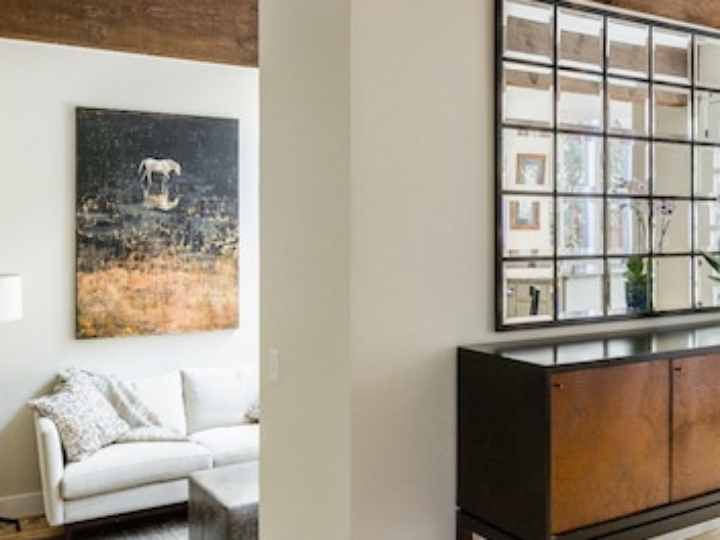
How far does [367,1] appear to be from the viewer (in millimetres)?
2558

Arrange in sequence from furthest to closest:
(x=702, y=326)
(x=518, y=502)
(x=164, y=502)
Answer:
(x=164, y=502)
(x=702, y=326)
(x=518, y=502)

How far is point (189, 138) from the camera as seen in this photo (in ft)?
16.8

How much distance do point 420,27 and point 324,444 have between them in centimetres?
138

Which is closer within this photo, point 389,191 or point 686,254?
point 389,191

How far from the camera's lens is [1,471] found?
15.5ft

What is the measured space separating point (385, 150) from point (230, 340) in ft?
9.71

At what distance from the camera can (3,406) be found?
4.75m

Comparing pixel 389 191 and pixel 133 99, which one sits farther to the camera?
pixel 133 99

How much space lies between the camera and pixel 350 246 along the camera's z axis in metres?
2.55

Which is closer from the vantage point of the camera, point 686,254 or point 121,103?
point 686,254

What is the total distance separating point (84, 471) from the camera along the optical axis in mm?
4311

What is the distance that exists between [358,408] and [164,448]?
2.30 m

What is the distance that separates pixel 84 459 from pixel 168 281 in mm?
1138

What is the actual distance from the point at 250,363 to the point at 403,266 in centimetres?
290

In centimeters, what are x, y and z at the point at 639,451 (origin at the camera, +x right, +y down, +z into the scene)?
(86, 56, 249)

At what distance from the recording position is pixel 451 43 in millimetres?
2714

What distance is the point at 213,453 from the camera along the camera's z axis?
15.2ft

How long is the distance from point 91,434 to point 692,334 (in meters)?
3.04

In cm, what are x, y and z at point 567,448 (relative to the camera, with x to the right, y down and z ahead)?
(60, 52, 234)

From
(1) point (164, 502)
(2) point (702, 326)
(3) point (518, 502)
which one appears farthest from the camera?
(1) point (164, 502)

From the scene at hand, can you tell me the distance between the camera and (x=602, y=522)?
2.42 m

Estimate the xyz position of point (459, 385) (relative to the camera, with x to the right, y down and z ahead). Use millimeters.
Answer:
(327, 378, 2703)
